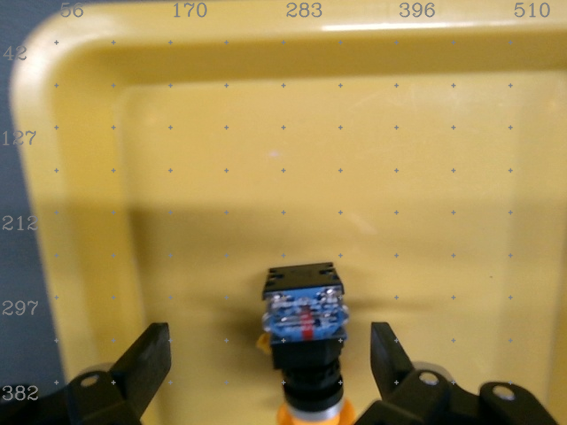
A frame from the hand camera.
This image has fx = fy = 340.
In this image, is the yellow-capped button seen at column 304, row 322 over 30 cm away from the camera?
No.
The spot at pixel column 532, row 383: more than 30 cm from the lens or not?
No.
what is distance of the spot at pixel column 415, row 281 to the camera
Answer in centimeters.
17.4 cm.
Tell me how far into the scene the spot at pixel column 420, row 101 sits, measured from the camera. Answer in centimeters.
15.6 cm.
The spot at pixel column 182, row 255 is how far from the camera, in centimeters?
17.0 cm.
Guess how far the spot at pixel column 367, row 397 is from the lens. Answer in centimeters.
18.9 cm.
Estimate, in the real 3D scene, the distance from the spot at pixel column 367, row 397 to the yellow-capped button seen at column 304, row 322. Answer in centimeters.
8.0 cm.
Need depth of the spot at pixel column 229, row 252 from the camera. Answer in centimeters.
17.0 cm.
